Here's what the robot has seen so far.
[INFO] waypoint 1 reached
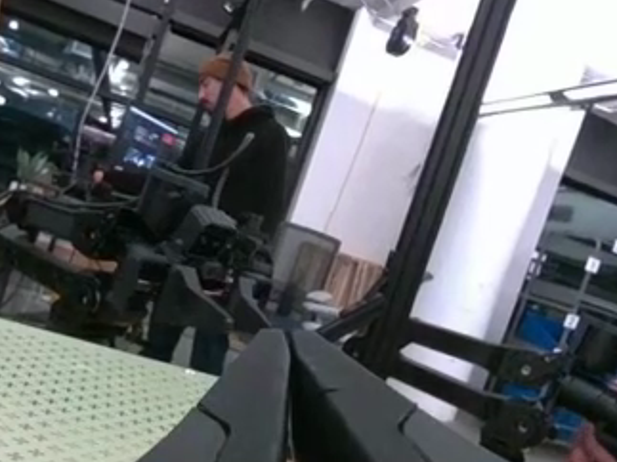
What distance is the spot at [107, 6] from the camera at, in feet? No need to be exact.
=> 14 ft
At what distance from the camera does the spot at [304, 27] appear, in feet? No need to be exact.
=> 15 ft
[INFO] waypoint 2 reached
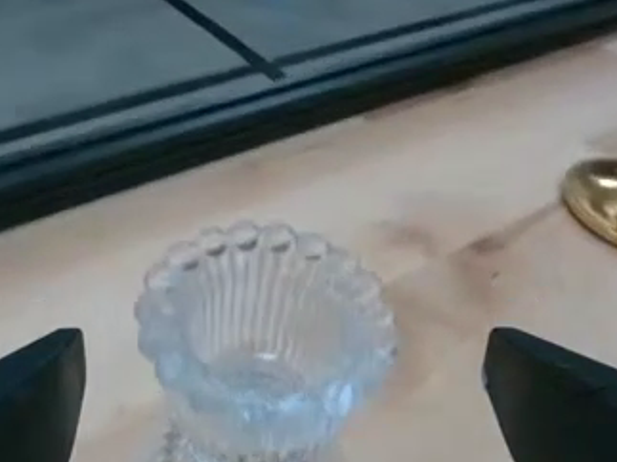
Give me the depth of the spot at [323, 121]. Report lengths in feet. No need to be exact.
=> 1 ft
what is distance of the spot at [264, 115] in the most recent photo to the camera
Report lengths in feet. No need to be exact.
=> 1 ft
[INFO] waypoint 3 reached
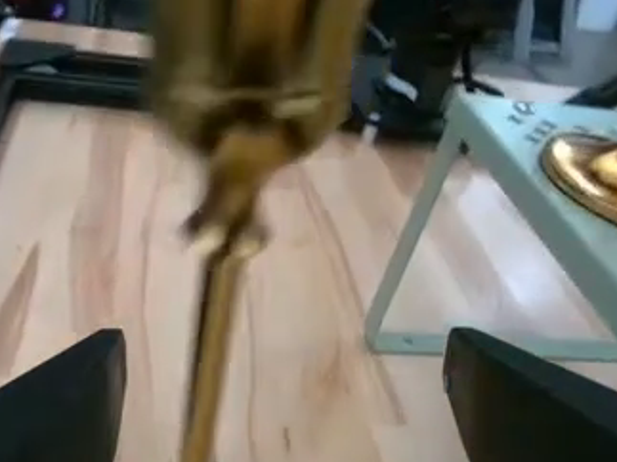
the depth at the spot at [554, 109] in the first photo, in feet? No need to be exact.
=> 13 ft
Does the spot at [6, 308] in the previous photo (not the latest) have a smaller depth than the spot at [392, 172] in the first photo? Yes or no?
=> yes
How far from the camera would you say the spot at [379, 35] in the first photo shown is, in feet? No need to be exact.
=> 15 ft
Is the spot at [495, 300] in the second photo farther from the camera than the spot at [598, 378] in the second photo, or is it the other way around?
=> the spot at [495, 300] in the second photo
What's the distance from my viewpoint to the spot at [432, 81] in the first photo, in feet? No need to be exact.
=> 15 ft
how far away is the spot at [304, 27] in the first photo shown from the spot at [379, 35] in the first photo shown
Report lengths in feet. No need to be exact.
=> 2 ft
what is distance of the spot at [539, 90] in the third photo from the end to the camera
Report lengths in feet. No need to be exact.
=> 13 ft
